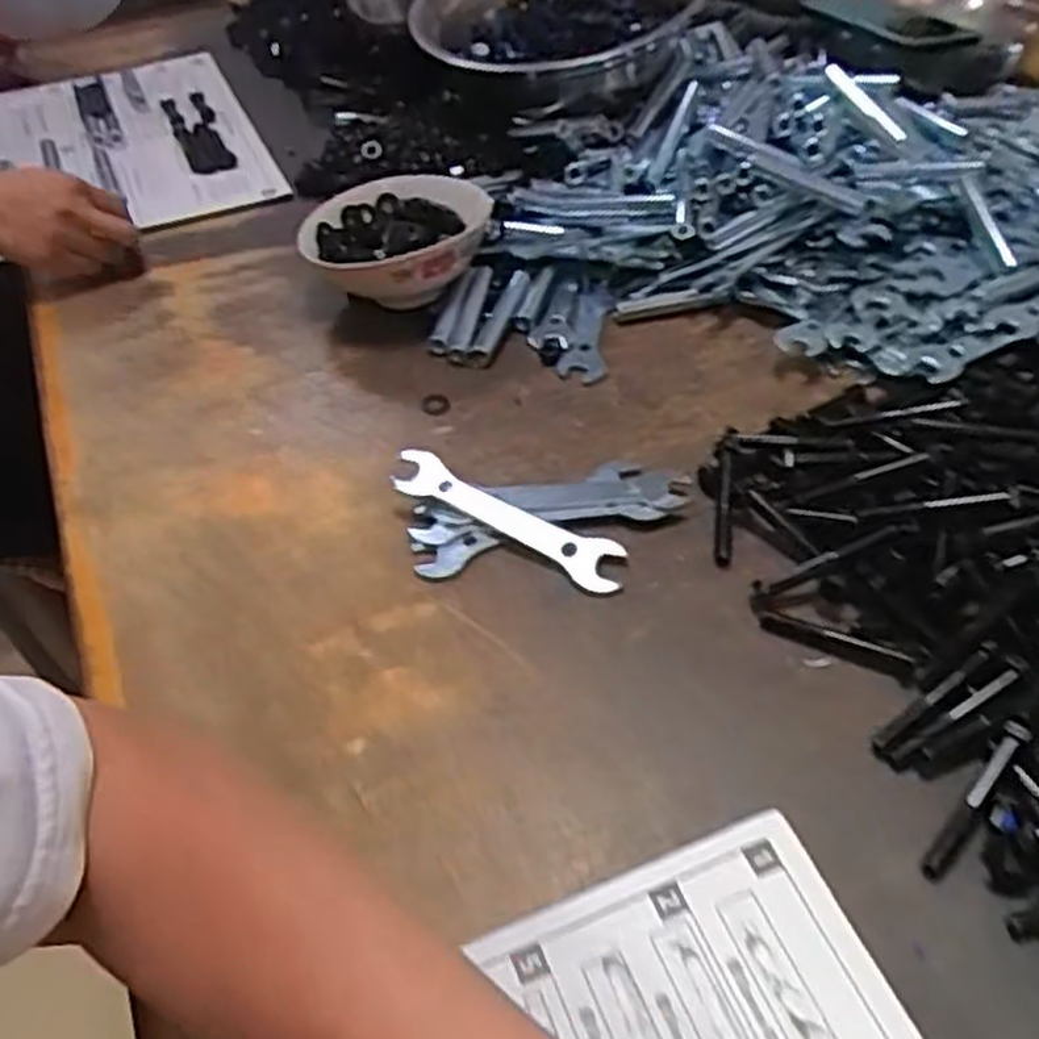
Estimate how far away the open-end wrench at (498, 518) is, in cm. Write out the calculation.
Edges: (392, 478), (621, 588)
Physical size across the view: about 14.9 cm
Size in the image = sqrt((621 - 392)^2 + (588 - 478)^2) = 254 px
Focal length: about 950 px
Depth = focal length * physical size / size in the image = 950 * 14.9 / 254 = 55.7 cm
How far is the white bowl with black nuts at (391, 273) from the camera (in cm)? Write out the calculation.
Edges: (297, 231), (487, 231)
Physical size across the view: about 14.4 cm
Size in the image = 487 - 297 = 190 px
Depth = focal length * physical size / size in the image = 950 * 14.4 / 190 = 72.0 cm
